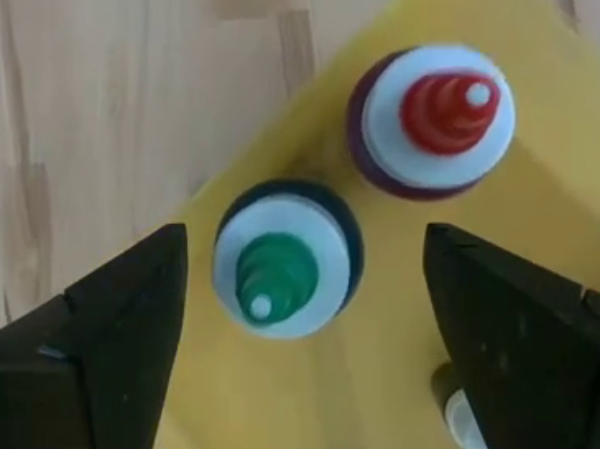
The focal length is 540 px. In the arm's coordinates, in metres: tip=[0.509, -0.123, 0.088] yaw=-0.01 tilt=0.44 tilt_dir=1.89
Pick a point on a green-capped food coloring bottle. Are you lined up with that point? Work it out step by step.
Green-capped food coloring bottle: at (285, 270)
Where the gripper would land: (318, 252)
Error right in the image: about -0.006 m
Error up in the image: about -0.002 m
Image right, in the arm's axes = (cos(yaw), sin(yaw)) = (cos(-0.01), sin(-0.01)) = (1.000, -0.010)
Image up, in the arm's axes = (-sin(yaw), cos(yaw)) = (0.010, 1.000)
Move = error right * image right + error up * image up = -0.006 * (1.000, -0.010) + (-0.002) * (0.010, 1.000) = (-0.006, -0.002) m
Target = tip + move = (0.509, -0.123) + (-0.006, -0.002) = (0.503, -0.125) m
Length of the move = sqrt((-0.006)^2 + (-0.002)^2) = 0.006 m
Lined up (within 0.02 m)? 0.006 < 0.02, so yes
